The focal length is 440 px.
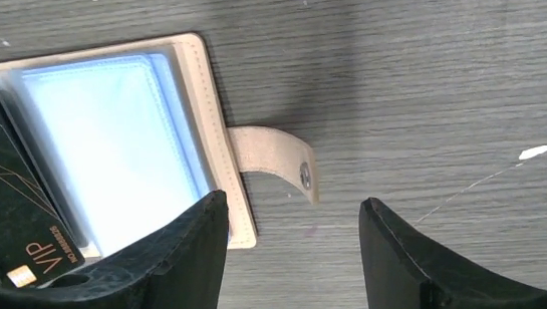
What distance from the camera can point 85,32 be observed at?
17.4 centimetres

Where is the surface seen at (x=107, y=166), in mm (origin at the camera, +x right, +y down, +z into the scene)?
(-72, 5, 196)

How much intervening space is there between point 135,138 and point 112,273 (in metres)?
0.109

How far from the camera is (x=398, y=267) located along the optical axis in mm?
86

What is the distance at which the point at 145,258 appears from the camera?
0.091m

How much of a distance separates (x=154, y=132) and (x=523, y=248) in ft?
0.574

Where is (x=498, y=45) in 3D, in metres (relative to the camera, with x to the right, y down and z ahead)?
(0.082, -0.040, 0.153)

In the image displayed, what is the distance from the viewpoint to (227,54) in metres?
0.170

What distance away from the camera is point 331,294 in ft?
0.744

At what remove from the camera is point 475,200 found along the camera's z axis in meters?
0.186

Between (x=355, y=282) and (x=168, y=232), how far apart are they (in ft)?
0.454

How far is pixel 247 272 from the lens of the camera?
0.227 metres

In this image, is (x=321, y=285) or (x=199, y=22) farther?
(x=321, y=285)

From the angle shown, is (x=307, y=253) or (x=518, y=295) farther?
(x=307, y=253)

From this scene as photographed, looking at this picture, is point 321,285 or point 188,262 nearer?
point 188,262

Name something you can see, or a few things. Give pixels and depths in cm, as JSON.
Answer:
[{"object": "card holder", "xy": [210, 135], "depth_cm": 18.4}]

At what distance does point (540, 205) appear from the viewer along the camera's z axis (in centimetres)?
18.3

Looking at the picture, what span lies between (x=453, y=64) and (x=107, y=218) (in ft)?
0.554
